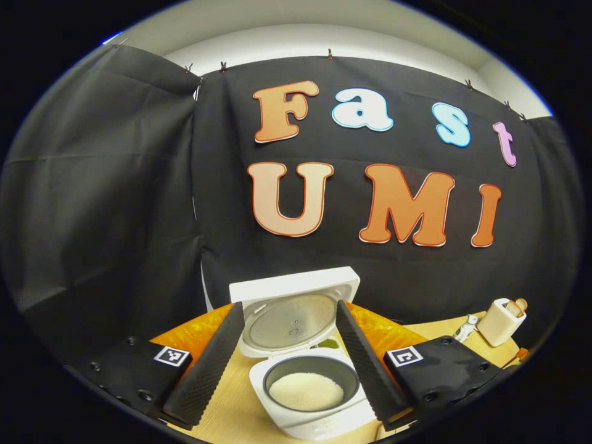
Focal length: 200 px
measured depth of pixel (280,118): 691 mm
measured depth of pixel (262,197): 762 mm
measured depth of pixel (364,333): 98 mm
